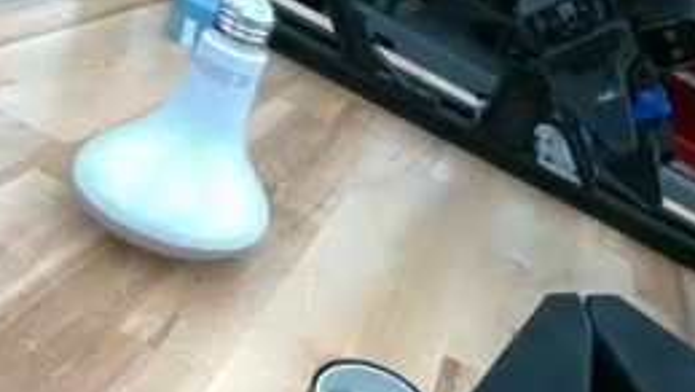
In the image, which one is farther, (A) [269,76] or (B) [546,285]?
(A) [269,76]

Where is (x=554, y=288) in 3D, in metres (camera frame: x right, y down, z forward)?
(0.141, 0.063, 0.573)

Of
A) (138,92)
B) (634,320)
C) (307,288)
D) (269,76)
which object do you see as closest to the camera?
(634,320)

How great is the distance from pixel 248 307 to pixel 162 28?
0.34 m

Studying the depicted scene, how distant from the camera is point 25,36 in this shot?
57.2cm

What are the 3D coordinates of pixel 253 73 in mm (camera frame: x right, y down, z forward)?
(-42, -57, 418)

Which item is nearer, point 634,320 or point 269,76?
point 634,320

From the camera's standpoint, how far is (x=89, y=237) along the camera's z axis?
1.371 ft

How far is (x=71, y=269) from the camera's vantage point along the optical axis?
1.285ft

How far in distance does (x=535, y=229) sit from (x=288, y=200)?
0.22m

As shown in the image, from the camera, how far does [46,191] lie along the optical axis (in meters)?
0.44

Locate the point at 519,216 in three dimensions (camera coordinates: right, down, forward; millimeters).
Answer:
(135, 16, 665)

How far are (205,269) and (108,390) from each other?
101mm

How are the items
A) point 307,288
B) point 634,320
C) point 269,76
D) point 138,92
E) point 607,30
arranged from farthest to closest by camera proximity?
point 269,76
point 138,92
point 607,30
point 307,288
point 634,320

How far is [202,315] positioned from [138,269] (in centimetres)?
3.7

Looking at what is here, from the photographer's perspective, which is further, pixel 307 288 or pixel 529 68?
pixel 529 68

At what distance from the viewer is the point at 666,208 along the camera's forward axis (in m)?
0.78

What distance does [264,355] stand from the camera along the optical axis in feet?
1.28

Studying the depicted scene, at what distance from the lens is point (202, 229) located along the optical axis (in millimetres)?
413

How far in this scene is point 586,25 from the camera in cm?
51.3

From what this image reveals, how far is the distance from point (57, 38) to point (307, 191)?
0.619 ft

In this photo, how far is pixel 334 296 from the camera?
18.02 inches

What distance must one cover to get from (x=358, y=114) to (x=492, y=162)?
125 millimetres
